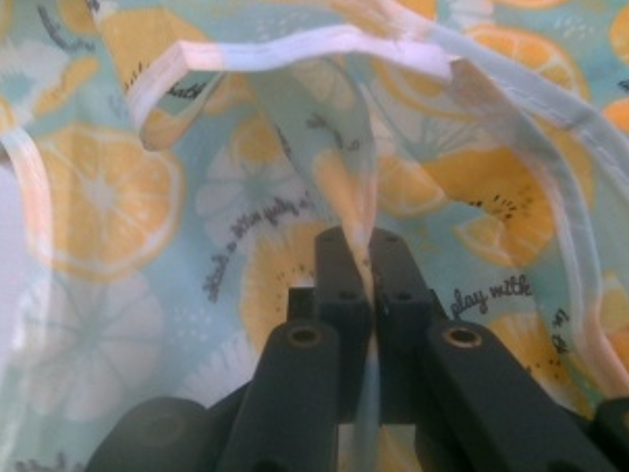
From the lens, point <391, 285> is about 8.0 centimeters away.
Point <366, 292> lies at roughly 8.3 centimeters from the camera.
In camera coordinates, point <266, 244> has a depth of 10.5 centimeters.
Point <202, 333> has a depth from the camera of 9.5 centimeters.
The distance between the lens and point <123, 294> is 9.8 centimeters.
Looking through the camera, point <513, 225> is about 10.2 centimeters away.
